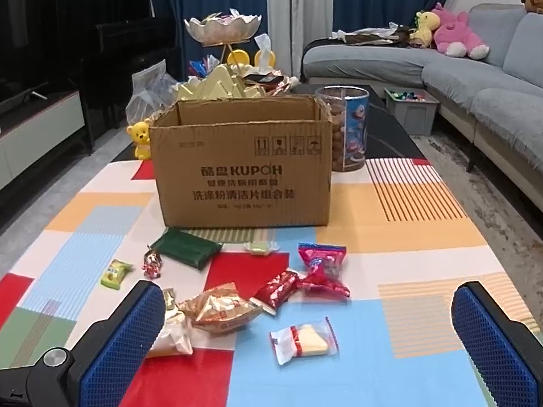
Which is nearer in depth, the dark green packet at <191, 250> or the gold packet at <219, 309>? the gold packet
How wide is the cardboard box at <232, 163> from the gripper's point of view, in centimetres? 22.8 cm
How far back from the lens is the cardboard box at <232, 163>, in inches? 16.8 in
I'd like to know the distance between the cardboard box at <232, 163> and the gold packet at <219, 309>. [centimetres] 18.8 cm
